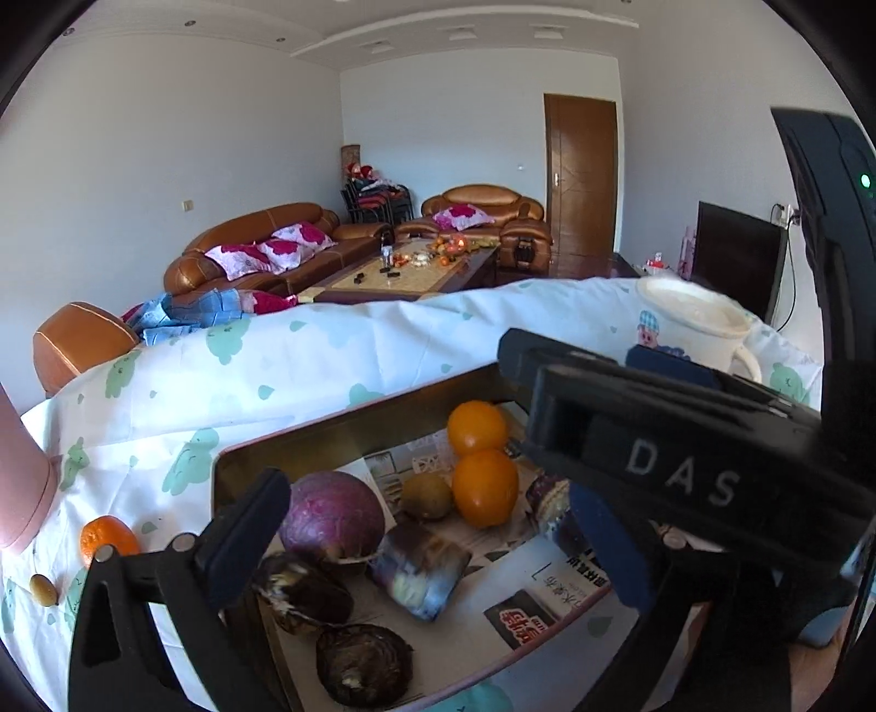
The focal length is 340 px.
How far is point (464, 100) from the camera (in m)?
3.043
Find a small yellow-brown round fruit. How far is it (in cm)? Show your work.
Location: (427, 498)
Edge pixels: (401, 496), (452, 496)
Size in the image = 452 - 401 = 51 px
Real size ~ 2.6 cm
Depth = focal length * real size / size in the image = 340 * 2.6 / 51 = 17.3 cm
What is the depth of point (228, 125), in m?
1.991
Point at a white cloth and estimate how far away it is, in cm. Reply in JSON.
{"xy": [214, 401], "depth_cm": 23.4}
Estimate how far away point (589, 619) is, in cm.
11.1
